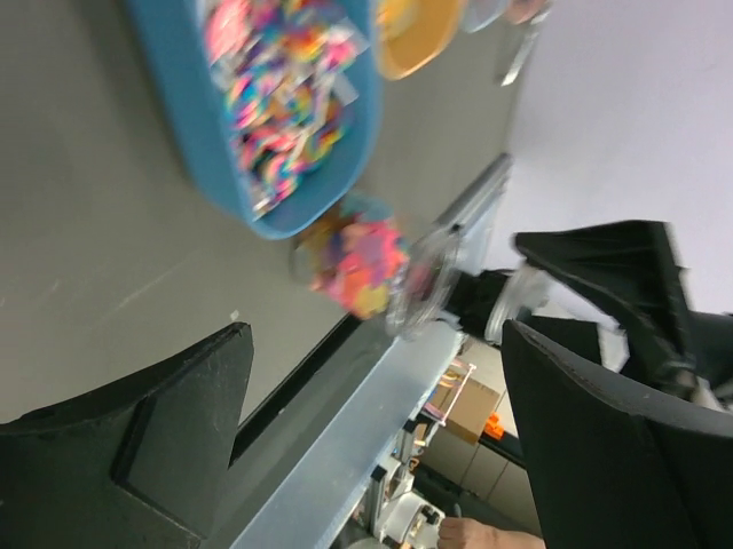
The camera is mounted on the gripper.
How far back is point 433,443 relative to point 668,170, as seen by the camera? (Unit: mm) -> 3810 millimeters.
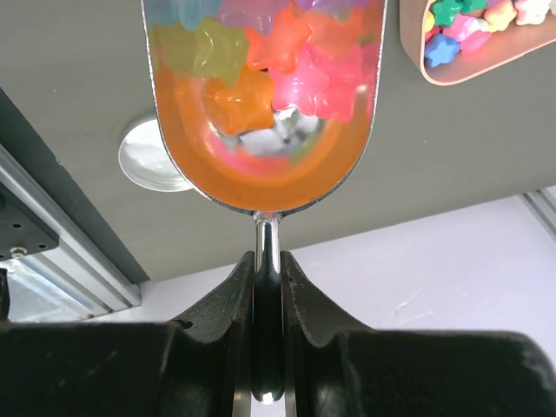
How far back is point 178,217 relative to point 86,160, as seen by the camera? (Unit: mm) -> 99 millimeters.
